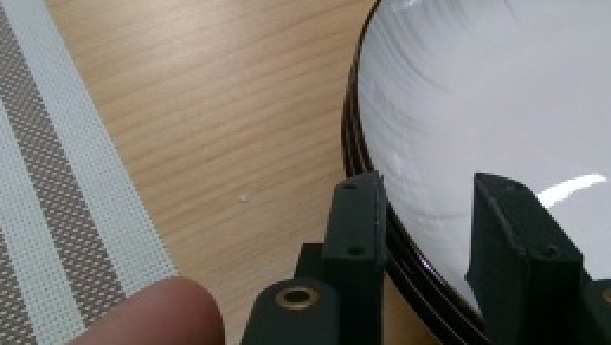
What's the straight distance from the surface at (x=446, y=88) over to the surface at (x=323, y=294)?
=> 11.4 cm
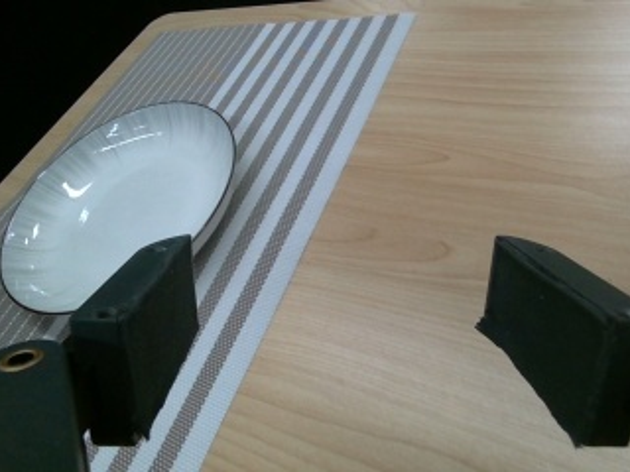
What's the straight distance from the surface at (x=479, y=353) over to the surface at (x=56, y=280)?
=> 26.6 cm
